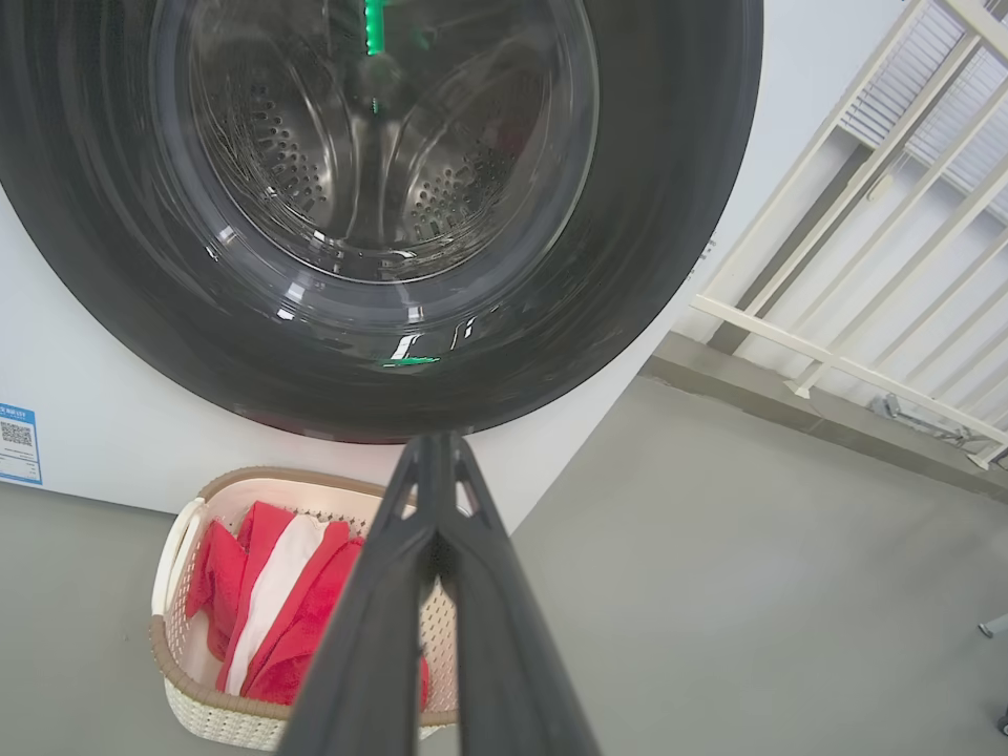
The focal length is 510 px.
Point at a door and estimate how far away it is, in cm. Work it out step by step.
Location: (667, 211)
Edges: (22, 222), (717, 222)
Span in pixels = 717 - 22 = 695 px
True span: about 47.3 cm
Depth = focal length * true span / span in pixels = 510 * 47.3 / 695 = 34.7 cm
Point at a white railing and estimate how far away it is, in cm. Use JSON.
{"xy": [915, 264], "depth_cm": 133.6}
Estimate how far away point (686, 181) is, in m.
0.34
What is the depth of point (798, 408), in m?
1.51
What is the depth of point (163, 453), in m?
0.49
